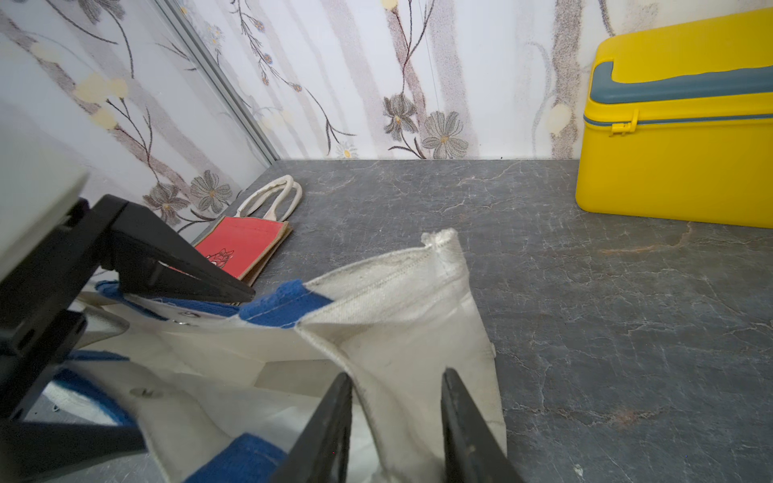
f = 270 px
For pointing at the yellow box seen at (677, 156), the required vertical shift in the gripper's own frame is up.
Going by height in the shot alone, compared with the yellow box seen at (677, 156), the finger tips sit lower.
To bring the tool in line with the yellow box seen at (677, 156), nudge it right.
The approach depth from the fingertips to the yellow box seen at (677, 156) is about 220 millimeters.
